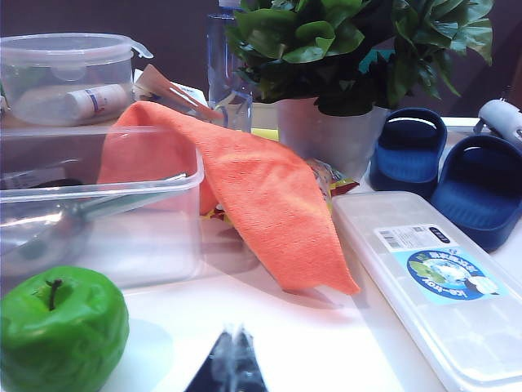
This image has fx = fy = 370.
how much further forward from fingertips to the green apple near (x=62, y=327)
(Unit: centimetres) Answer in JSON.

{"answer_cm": 7.3}

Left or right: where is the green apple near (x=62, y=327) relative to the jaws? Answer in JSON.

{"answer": "left"}

